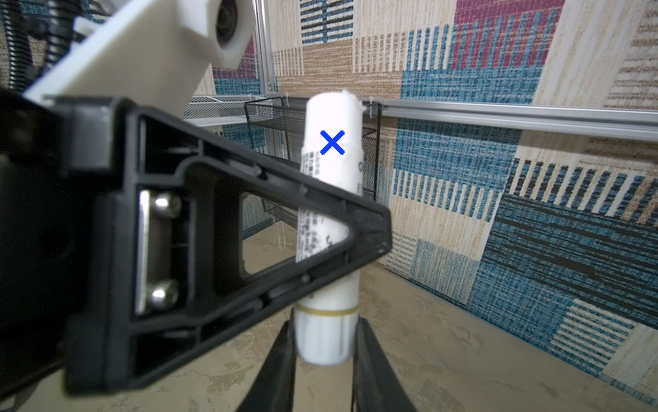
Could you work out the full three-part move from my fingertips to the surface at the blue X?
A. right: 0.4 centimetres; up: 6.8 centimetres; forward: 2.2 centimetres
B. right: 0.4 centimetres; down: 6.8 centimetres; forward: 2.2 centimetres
A
